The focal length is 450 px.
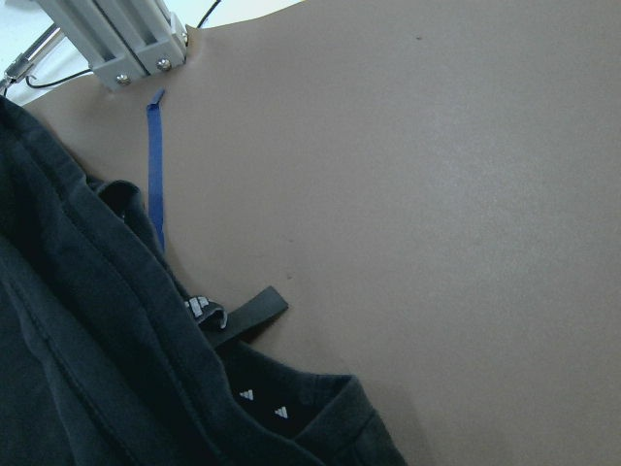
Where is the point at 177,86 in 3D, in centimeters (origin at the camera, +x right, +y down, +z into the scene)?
(-9.6, -10.4, 32.1)

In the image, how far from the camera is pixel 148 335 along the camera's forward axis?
226mm

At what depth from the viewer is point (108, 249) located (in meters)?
0.261

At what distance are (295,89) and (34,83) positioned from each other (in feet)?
1.430

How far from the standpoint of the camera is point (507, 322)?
7.66 inches

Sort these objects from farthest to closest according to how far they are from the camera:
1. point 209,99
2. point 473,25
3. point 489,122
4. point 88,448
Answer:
point 209,99 → point 473,25 → point 489,122 → point 88,448

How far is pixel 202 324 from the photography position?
224mm

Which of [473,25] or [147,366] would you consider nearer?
[147,366]

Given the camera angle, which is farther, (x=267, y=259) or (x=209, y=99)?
(x=209, y=99)

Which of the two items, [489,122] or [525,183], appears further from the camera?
[489,122]

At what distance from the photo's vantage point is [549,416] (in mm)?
174

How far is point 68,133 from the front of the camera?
331 mm

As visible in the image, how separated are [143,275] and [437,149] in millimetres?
175

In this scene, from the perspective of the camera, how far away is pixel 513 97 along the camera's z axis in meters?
0.247

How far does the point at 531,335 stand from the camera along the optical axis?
19.0 centimetres

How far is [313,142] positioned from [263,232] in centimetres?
6.4

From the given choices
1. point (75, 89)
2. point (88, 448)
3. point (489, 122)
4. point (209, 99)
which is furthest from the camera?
point (75, 89)

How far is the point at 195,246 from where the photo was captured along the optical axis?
10.06 inches

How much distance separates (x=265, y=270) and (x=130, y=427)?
0.096m

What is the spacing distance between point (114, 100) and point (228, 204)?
0.469ft

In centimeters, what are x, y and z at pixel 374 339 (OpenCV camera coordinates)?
(2.9, 4.9, 20.6)

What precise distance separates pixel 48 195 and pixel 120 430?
6.73 inches

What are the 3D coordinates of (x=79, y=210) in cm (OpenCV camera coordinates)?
(-14.5, -1.3, 28.0)
